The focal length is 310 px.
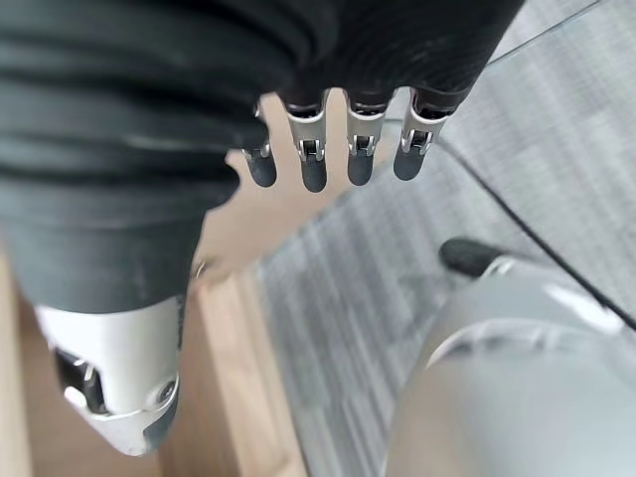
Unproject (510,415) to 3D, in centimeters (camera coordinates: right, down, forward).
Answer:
(12.0, 9.4, 18.2)

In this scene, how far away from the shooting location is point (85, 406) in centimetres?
6.4

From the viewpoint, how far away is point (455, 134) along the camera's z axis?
623 millimetres

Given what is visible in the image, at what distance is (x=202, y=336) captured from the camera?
75.6 cm

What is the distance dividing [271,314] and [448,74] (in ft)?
2.367

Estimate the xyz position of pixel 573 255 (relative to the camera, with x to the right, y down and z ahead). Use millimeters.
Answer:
(449, 3, 519)

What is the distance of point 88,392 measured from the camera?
60 millimetres

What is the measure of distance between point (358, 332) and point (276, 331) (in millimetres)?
202

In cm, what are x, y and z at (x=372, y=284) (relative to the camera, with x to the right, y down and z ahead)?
(14.4, 6.5, 65.7)

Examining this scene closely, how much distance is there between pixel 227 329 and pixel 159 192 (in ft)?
2.393

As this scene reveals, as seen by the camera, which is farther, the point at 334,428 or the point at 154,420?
the point at 334,428

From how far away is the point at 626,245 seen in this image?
0.491 m

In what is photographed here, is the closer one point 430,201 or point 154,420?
point 154,420

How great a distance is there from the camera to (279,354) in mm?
738

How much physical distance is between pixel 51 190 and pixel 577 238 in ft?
2.245

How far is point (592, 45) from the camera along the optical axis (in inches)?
21.36

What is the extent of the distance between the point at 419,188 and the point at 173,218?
0.655 meters

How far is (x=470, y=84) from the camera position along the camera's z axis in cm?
8.5

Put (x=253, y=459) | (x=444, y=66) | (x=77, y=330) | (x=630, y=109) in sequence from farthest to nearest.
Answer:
(x=253, y=459), (x=630, y=109), (x=444, y=66), (x=77, y=330)

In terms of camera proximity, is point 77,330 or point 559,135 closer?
point 77,330

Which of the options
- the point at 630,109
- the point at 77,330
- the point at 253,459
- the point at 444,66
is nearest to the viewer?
the point at 77,330

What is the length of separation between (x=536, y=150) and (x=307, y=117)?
612mm

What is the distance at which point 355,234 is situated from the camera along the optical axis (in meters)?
0.688
